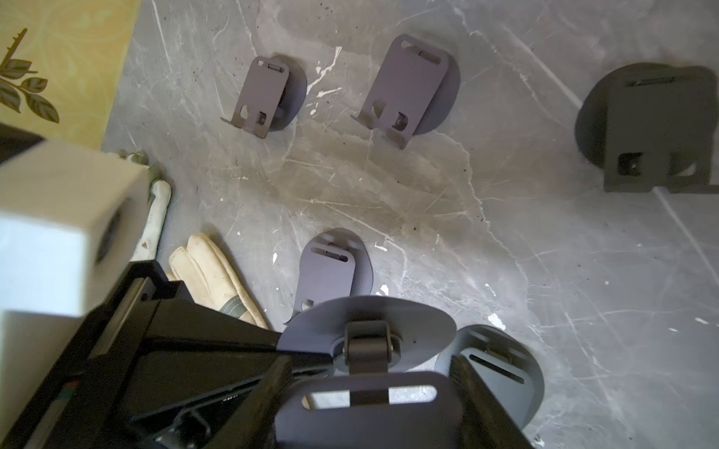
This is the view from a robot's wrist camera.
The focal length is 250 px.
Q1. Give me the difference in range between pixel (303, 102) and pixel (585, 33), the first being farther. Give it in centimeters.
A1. The range offset of pixel (303, 102) beyond pixel (585, 33) is 9.2 cm.

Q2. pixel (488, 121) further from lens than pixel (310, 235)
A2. No

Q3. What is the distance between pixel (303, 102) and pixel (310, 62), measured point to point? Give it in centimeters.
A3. The distance from pixel (303, 102) to pixel (310, 62) is 4.4 cm.

